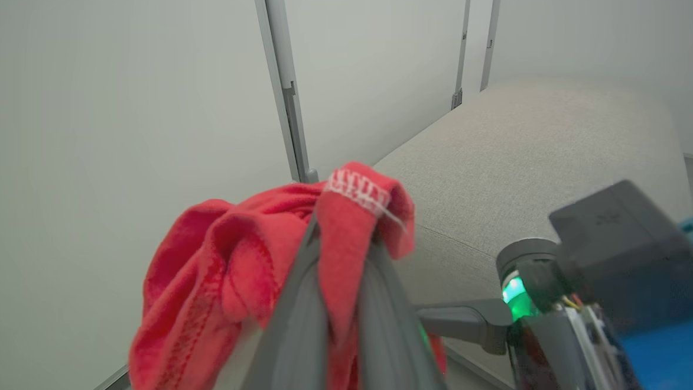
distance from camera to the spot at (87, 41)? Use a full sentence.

The estimated depth of the spot at (87, 41) from the camera is 0.394 meters.

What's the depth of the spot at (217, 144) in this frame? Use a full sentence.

The spot at (217, 144) sits 0.608 meters from the camera.

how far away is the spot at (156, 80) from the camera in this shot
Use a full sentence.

The spot at (156, 80) is at a depth of 0.481 meters.

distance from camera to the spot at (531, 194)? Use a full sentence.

The distance between the camera and the spot at (531, 194) comes out to 0.461 meters.

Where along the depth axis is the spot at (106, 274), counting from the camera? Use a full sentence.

From the viewpoint of this photo, the spot at (106, 274) is 0.529 meters away.

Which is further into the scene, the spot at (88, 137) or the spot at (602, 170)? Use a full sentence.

Between the spot at (88, 137) and the spot at (602, 170), the greater distance from the camera belongs to the spot at (602, 170).

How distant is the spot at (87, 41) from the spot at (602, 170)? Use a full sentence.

The 3D distance between the spot at (602, 170) and the spot at (87, 41) comes to 0.867 meters.

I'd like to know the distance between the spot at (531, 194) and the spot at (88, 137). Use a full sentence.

A string stretched from the spot at (531, 194) to the spot at (88, 137) would measure 0.711 meters.

